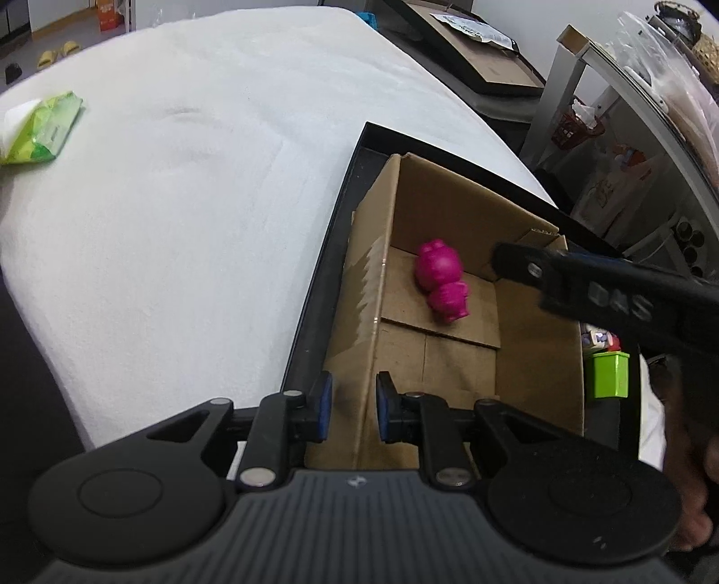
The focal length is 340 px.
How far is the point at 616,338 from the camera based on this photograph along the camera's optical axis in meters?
0.304

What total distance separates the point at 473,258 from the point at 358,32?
509 millimetres

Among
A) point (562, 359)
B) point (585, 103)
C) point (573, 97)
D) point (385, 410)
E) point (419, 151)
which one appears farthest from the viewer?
point (585, 103)

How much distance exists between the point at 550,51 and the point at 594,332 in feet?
2.711

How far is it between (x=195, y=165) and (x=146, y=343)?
0.170 meters

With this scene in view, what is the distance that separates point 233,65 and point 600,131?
73.6 centimetres

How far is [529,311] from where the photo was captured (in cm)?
24.1

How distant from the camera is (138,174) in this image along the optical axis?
0.249m

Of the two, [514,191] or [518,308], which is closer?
[518,308]

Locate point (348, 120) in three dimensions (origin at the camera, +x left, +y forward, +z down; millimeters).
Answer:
(8, 347, -206)

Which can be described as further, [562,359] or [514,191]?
[514,191]

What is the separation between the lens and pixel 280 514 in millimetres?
48

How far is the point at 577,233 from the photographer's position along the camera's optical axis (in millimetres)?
361

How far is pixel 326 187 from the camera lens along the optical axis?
294mm

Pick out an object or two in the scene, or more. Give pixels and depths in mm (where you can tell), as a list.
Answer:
- open cardboard box [450,216]: 230 mm
- green block [609,375]: 265 mm
- shallow black tray [342,216]
- green wipes pack [43,130]

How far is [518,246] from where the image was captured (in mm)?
196

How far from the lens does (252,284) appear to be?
239mm

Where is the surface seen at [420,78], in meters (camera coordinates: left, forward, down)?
(-0.104, 0.440, -0.351)
